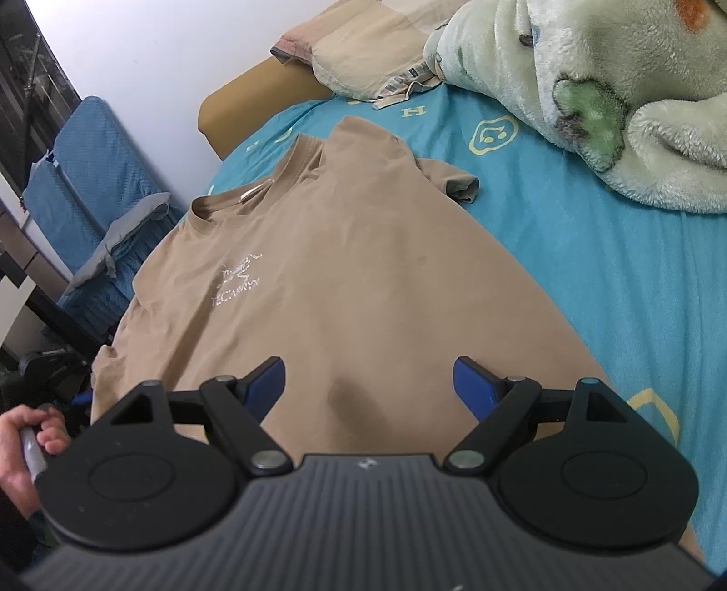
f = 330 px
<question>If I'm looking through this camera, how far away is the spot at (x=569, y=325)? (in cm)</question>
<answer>16cm.</answer>
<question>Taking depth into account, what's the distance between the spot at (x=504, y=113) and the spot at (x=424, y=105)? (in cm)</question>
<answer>15cm.</answer>
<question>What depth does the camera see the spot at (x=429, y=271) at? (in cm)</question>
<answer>22cm.</answer>
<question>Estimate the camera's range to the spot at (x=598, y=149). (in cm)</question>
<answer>19cm.</answer>
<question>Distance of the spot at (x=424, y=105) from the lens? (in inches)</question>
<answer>19in.</answer>
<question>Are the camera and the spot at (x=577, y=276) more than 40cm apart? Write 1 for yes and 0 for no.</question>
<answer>0</answer>
